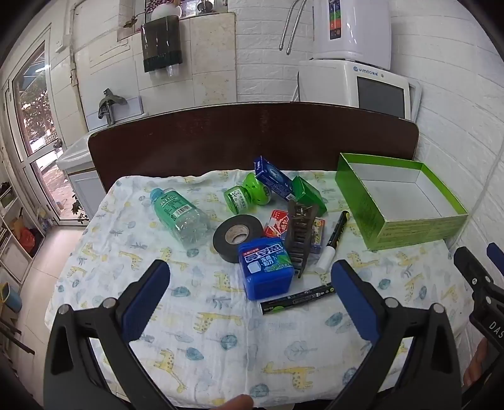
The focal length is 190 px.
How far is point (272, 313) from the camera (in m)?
0.20
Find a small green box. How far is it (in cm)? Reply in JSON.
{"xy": [399, 204], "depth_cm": 33.8}
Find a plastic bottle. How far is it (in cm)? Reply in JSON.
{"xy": [186, 221], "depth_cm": 25.2}
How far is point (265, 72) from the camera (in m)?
0.69
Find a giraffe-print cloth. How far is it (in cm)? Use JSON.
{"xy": [207, 345], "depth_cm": 17.0}
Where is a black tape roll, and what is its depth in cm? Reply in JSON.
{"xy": [245, 228], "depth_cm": 27.4}
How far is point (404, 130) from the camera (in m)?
0.33
